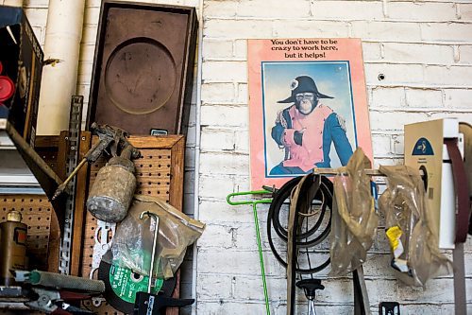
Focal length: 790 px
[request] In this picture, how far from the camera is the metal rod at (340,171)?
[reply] I'd estimate 198 cm.
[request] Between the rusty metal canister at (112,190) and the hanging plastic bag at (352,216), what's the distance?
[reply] I get 60 cm.
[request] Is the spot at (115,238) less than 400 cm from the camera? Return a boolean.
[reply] True
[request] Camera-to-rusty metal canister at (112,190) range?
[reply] Around 199 cm.
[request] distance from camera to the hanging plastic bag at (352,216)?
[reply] 192 cm, roughly.
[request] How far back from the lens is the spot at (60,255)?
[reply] Roughly 207 cm.
